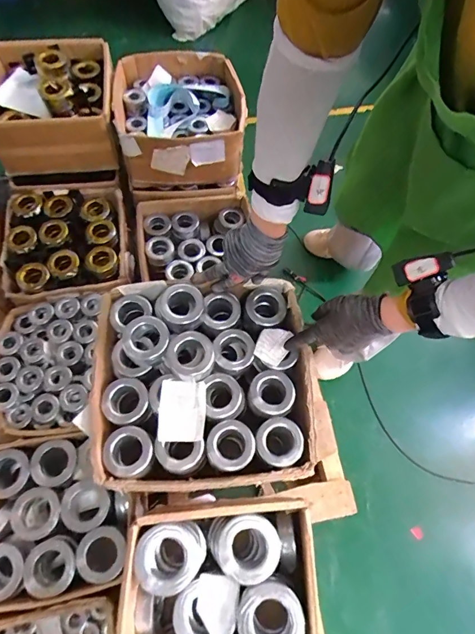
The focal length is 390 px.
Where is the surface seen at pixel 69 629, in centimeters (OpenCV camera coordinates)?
(-37.0, 68.6, 86.8)

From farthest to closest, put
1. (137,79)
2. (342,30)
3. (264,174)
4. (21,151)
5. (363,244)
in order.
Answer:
(137,79)
(363,244)
(21,151)
(264,174)
(342,30)

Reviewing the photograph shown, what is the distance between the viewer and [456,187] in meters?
0.505

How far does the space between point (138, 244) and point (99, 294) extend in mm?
269

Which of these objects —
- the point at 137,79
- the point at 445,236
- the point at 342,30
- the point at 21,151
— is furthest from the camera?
the point at 137,79

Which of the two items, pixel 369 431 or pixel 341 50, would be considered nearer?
pixel 341 50

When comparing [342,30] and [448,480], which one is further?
[448,480]

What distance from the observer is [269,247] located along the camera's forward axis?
1.913 ft

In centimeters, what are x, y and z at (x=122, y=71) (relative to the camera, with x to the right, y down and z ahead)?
(-35.7, -76.2, 122.0)

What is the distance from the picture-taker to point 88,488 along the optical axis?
2.906 feet

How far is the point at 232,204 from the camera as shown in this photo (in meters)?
1.242

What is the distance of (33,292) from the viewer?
3.218ft

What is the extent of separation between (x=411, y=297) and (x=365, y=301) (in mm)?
69

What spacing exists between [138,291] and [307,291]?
88.7 cm

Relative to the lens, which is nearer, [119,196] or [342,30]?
[342,30]

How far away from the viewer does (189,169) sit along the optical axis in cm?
111.4

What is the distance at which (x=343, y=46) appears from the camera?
0.356 metres

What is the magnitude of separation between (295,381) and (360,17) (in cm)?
46.0

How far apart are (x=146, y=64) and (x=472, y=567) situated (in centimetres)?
176.2

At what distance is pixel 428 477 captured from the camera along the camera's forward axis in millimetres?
1187

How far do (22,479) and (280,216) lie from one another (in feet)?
2.694

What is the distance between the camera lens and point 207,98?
4.066 ft

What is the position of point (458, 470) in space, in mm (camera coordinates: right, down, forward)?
(682, 474, 1213)
